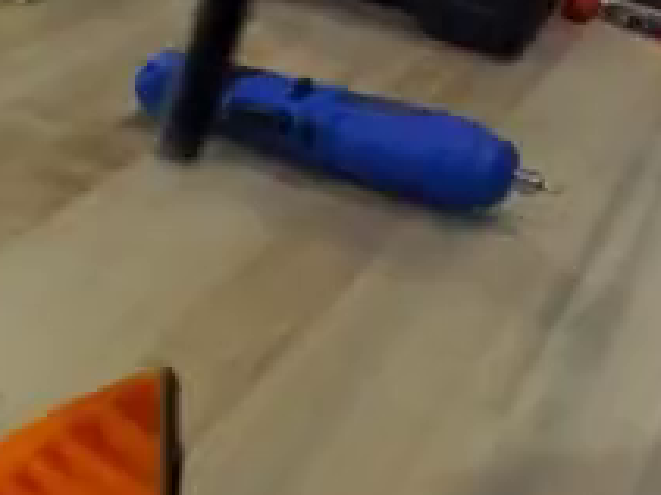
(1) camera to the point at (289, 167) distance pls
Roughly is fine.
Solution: 63 cm
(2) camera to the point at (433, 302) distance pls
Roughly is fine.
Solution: 55 cm
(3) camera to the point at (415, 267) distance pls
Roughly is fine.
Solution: 57 cm
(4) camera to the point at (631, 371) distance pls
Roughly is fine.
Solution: 53 cm
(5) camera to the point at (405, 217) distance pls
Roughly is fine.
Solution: 61 cm
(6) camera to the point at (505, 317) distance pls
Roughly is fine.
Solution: 55 cm
